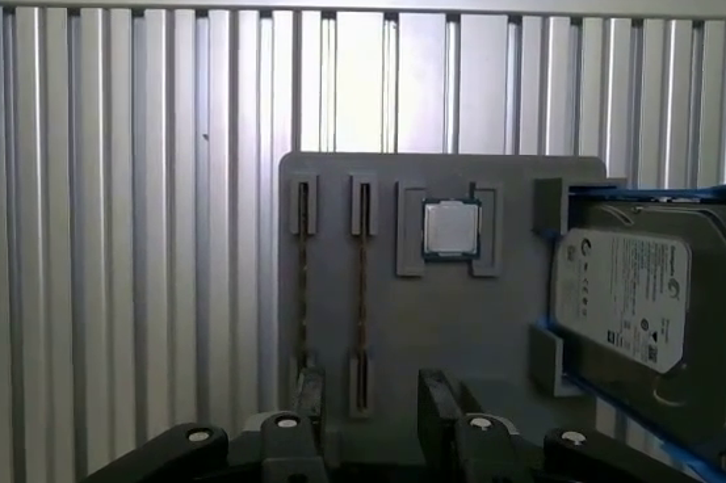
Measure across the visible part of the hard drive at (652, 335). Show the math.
Physical size ≈ 10.1 cm
Edge pixels: (652, 202), (652, 431)
Apparent size = 431 - 202 = 229 px
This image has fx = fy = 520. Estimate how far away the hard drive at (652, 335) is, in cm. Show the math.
Distance = focal length · physical size / apparent size = 520 · 10.1 / 229 = 22.9 cm
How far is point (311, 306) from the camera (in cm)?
32.4
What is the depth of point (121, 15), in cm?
32.1
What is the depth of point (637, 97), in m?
0.332
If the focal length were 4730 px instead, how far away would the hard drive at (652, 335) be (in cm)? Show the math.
Distance = focal length · physical size / apparent size = 4730 · 10.1 / 229 = 208.6 cm
